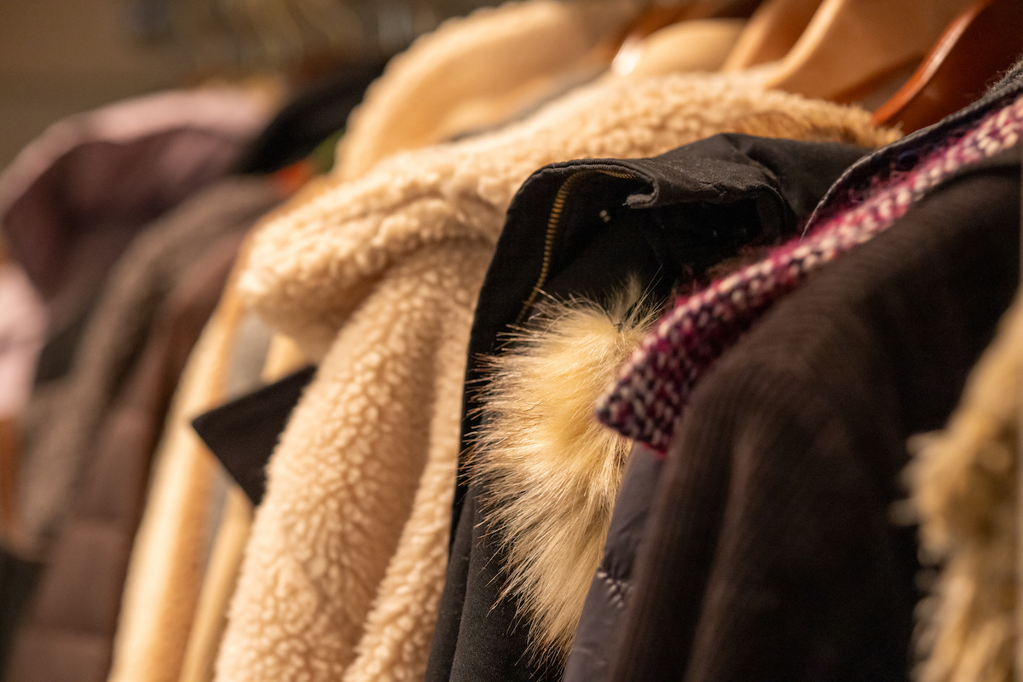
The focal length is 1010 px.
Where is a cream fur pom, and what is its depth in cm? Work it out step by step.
Position in the image: (554, 454)
Edges: (536, 654), (573, 301)
Size in the image = sqrt((573 - 536)^2 + (654 - 301)^2) = 355 px
Physical size: about 14.8 cm
Depth = focal length * physical size / size in the image = 1010 * 14.8 / 355 = 42.1 cm
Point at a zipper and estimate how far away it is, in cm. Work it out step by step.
Position in the image: (557, 224)
Edges: (515, 322), (594, 169)
Size in the image = sqrt((594 - 515)^2 + (322 - 169)^2) = 172 px
Physical size: about 7.6 cm
Depth = focal length * physical size / size in the image = 1010 * 7.6 / 172 = 44.6 cm
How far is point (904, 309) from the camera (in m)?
0.326
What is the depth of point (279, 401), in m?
0.557
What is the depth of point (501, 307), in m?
0.461
